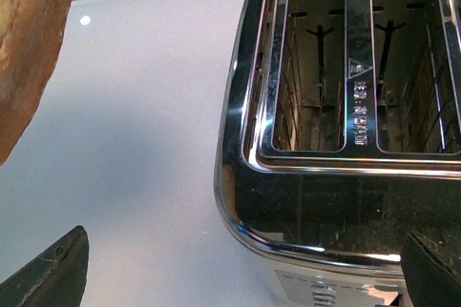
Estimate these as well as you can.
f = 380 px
**Compute the lateral displacement of the toaster from the center of the fingertips. Report lengths in cm.**
right: 7.0

**How much does the wrist need to advance for the fingertips to be even with the toaster in cm?**
9.6

